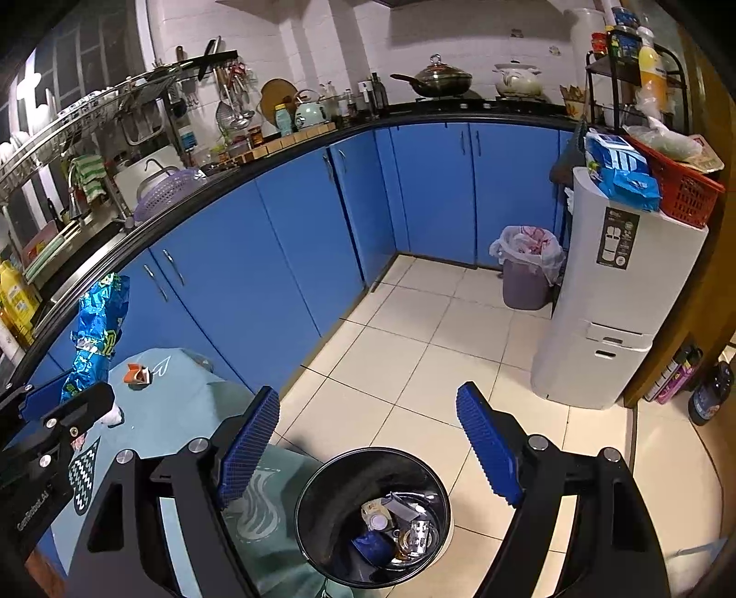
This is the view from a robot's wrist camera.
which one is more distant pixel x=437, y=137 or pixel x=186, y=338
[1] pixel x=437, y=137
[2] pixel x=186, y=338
[1] pixel x=437, y=137
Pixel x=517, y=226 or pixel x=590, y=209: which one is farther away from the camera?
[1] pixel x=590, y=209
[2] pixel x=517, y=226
[2] pixel x=517, y=226
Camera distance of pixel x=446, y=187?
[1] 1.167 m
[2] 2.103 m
[1] 1.167 m
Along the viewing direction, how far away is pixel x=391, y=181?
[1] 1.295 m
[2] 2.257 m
[1] 1.295 m
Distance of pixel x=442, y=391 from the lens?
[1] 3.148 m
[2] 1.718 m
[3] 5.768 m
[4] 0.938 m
[4] 0.938 m
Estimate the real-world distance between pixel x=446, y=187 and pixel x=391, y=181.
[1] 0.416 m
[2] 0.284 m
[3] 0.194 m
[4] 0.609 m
[2] 0.284 m
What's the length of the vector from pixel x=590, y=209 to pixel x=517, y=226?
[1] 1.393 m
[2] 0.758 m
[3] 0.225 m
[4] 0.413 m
[2] 0.758 m
